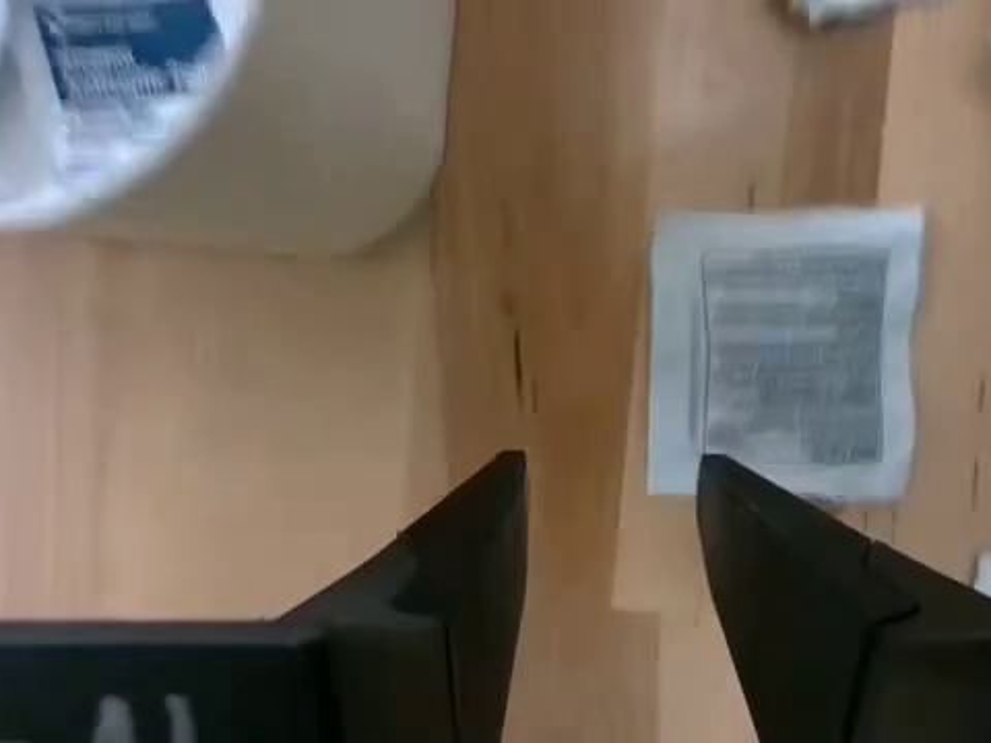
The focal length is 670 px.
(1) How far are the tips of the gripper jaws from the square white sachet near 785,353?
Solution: 4.2 cm
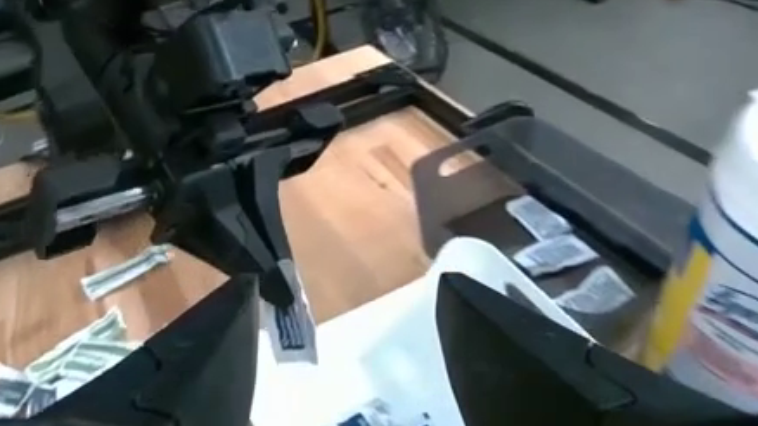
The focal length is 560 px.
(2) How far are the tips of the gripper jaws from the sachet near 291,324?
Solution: 17.1 cm
